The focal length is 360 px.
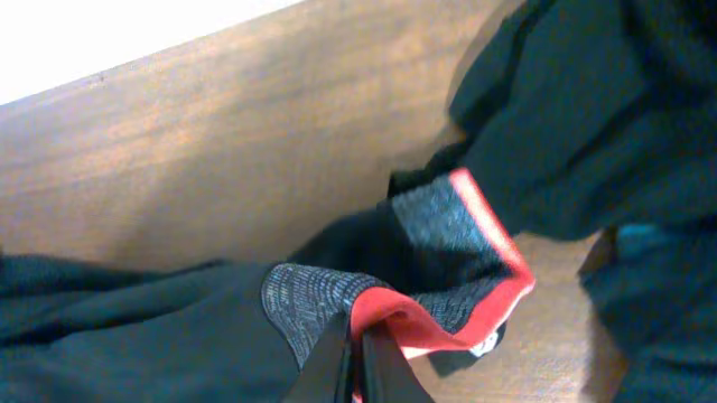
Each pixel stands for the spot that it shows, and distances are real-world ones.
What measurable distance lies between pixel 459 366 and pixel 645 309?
4.09 inches

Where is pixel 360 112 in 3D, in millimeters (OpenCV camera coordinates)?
(4, -72, 298)

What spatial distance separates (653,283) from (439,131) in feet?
0.51

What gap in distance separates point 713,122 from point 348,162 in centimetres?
21.0

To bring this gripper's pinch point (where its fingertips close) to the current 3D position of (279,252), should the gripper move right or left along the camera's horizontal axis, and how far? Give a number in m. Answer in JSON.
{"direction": "left", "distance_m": 0.060}

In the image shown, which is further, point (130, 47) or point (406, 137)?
point (130, 47)

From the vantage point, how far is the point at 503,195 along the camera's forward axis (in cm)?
20.8

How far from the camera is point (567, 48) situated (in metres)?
0.20

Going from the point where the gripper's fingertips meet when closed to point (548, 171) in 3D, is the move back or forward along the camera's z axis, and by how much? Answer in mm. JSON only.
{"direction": "forward", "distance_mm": 109}

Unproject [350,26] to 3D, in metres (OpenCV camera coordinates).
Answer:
(-0.005, -0.157, 0.326)

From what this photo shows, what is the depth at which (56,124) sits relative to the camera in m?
0.45

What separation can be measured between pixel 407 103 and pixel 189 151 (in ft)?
0.70

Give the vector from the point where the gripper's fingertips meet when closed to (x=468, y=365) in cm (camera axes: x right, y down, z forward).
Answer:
(7.0, 6.7, 12.7)

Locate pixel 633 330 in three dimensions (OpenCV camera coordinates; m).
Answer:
(0.144, 0.068, 0.186)

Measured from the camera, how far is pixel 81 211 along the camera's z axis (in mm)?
385

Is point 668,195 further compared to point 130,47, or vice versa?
point 130,47

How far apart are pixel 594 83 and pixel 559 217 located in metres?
0.08

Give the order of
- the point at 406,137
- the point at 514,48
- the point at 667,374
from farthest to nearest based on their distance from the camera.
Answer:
the point at 406,137 > the point at 514,48 > the point at 667,374

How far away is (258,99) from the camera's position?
341mm

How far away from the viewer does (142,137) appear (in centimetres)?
38.3

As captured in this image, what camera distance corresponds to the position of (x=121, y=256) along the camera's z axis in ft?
1.14

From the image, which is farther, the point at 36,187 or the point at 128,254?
the point at 36,187

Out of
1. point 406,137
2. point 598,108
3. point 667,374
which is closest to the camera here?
point 667,374

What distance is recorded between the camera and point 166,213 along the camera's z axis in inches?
13.46

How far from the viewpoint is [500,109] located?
0.728 feet

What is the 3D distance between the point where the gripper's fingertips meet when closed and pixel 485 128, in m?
0.16

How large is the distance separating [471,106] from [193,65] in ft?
0.98
